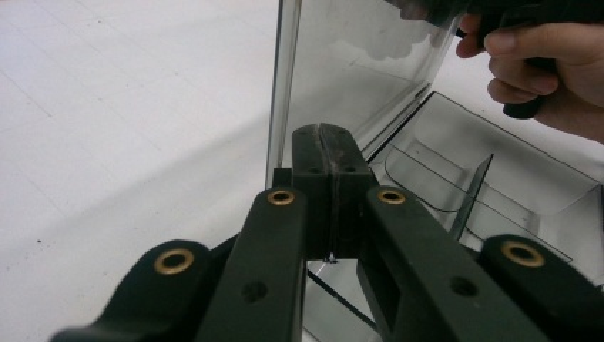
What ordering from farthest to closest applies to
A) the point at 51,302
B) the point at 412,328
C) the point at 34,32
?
the point at 34,32 → the point at 51,302 → the point at 412,328

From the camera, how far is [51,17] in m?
0.256

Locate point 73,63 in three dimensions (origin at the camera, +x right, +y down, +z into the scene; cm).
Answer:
(-16.8, -7.9, 22.5)

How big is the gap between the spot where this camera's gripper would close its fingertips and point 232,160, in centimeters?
10.5

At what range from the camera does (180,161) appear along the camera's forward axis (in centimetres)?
18.8

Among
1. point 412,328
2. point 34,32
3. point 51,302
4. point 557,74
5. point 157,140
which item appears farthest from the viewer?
point 34,32

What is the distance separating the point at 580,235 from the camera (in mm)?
180

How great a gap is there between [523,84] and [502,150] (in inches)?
2.14

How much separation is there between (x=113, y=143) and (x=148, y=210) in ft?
0.183

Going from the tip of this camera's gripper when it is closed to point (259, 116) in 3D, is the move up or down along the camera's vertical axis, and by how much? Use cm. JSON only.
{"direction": "up", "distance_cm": 3.7}

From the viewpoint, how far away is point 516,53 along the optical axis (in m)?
0.196

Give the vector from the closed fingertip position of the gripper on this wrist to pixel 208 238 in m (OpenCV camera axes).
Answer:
(-0.053, 0.039, 0.051)

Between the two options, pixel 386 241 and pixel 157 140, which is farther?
pixel 157 140

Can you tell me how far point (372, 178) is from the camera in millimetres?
87

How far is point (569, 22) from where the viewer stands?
182mm

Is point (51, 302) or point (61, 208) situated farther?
point (61, 208)

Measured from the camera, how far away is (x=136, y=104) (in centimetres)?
21.2

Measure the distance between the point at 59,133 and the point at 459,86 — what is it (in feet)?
1.228

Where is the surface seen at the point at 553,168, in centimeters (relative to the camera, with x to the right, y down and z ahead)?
(16.9, -0.2, 20.7)

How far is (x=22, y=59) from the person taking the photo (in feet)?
0.708

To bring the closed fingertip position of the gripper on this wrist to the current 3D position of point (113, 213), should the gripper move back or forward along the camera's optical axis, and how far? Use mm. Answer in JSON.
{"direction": "forward", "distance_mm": 49}

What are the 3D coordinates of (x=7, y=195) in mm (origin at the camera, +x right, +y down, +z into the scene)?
(-143, 12, 150)

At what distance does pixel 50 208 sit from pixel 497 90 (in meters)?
0.313

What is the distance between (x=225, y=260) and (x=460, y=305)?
0.156ft

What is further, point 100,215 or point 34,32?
point 34,32

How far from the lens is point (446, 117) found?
23.0cm

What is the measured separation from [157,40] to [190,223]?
0.193m
